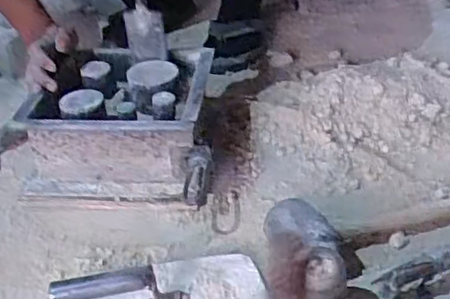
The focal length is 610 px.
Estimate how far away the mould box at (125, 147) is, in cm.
87.0
